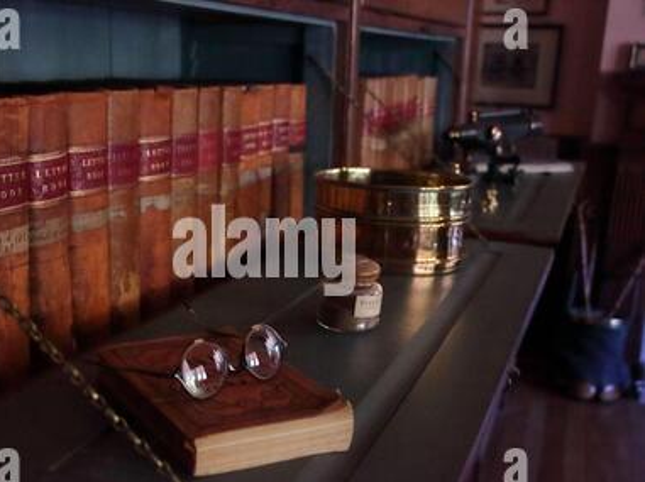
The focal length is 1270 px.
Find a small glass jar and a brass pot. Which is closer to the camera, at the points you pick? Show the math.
Small glass jar: at (354, 303), depth ≈ 139.4 cm
Brass pot: at (400, 215), depth ≈ 157.9 cm
Comparison: 139.4 < 157.9
Closer: small glass jar
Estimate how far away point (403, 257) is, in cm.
160.6
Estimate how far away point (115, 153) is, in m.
1.37
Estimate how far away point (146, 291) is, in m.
1.47
